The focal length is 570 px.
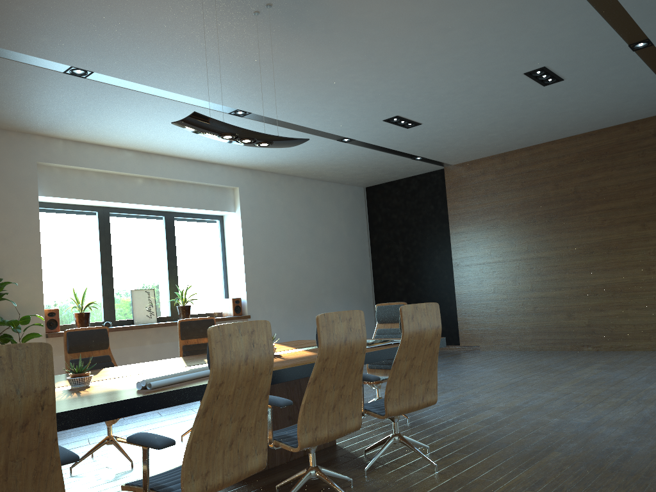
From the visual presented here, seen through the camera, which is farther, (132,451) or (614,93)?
(614,93)

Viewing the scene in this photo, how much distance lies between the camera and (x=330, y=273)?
1183 centimetres

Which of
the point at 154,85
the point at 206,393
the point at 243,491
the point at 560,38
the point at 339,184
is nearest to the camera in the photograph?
the point at 206,393

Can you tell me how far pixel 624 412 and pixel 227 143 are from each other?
6417 millimetres

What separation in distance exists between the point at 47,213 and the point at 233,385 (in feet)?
22.5

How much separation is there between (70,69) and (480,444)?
5.24 m

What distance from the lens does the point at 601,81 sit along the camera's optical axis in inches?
285

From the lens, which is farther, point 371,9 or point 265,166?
point 265,166

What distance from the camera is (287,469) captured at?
161 inches

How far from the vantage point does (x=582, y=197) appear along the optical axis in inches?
383

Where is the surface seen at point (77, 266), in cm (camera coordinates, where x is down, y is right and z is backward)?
(-9, -370, -839)

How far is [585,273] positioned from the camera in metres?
9.71

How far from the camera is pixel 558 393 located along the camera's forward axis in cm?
617

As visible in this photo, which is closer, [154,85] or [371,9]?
[371,9]

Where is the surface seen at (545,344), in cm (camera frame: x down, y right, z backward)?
(129, 390, -1018)

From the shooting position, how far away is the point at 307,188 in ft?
37.9

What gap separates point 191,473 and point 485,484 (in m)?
1.93

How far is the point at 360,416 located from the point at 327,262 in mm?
8413

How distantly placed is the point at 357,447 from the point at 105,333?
244 centimetres

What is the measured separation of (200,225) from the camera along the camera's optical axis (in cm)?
1011

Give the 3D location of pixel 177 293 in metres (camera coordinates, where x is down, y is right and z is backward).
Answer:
(0.36, -2.49, -9.38)

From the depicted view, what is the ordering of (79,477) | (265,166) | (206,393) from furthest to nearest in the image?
(265,166)
(79,477)
(206,393)

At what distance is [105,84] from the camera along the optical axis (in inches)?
242
